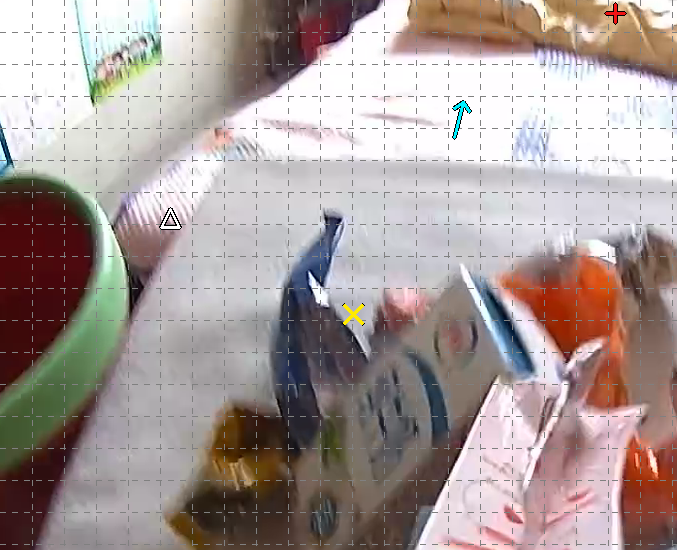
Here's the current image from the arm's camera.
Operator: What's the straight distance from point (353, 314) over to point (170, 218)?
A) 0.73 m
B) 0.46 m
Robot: A)
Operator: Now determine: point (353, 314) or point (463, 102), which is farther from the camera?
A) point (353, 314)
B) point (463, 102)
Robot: B)
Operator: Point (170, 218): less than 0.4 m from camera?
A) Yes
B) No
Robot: B)
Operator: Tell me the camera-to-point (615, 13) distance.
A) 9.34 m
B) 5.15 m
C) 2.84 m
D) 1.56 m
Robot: D)
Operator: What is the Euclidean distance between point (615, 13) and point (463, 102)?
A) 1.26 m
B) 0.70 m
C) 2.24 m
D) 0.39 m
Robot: B)
